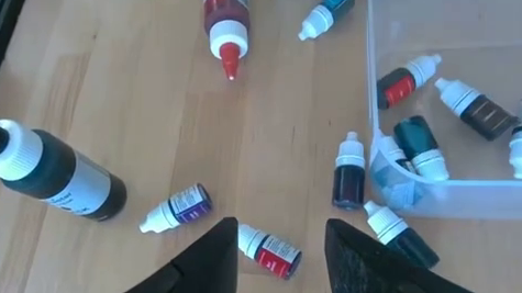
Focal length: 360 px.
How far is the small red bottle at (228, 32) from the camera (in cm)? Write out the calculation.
True size ≈ 2.9 cm
Edges: (207, 32), (247, 32)
Size in the image = 247 - 207 = 40 px
Depth = focal length · true size / size in the image = 360 · 2.9 / 40 = 26.1 cm
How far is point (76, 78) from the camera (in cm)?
29.9
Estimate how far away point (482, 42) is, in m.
0.242
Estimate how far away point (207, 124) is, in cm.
26.0
